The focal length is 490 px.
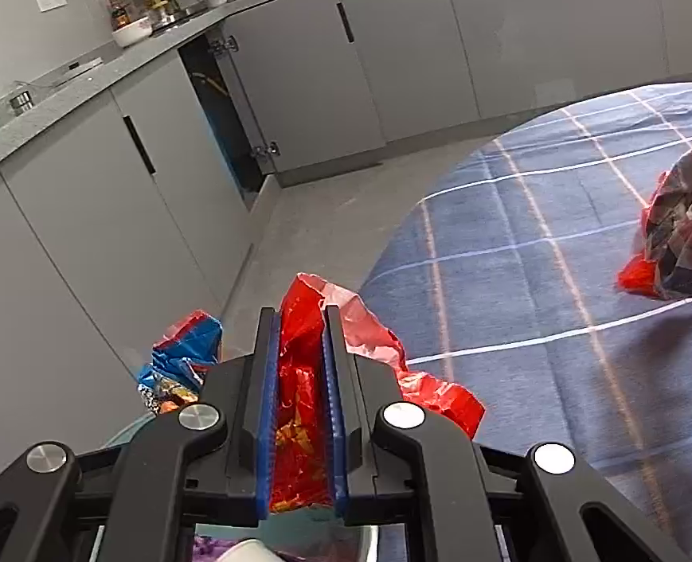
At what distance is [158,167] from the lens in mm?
1080

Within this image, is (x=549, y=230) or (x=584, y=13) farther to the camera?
(x=584, y=13)

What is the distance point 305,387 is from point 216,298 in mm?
1228

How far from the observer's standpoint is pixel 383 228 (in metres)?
1.55

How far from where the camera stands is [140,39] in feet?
4.81

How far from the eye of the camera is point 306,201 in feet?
6.05

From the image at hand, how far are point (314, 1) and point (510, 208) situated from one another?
57.42 inches

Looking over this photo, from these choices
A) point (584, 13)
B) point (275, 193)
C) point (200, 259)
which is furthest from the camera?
point (275, 193)

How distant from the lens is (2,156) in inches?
23.66

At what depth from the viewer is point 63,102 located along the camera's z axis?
741 mm

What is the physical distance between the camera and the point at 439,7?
1.50 m

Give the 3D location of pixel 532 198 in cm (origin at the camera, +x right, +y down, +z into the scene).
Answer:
(15.5, -6.3, 38.3)

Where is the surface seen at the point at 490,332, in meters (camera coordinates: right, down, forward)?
(0.088, 0.033, 0.291)

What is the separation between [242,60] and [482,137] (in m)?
0.97

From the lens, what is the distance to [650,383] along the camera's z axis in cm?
22.6

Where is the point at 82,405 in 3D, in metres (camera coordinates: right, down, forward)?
(-0.444, 0.232, 0.747)

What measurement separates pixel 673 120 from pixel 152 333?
0.98 meters

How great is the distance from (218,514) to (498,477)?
4.6 centimetres

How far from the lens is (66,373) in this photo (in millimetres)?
721

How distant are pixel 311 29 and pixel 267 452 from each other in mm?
1749

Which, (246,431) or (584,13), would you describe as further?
(584,13)

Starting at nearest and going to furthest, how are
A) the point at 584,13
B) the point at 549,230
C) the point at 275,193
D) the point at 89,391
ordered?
the point at 549,230 → the point at 89,391 → the point at 584,13 → the point at 275,193

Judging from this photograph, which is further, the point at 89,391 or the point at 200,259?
the point at 200,259
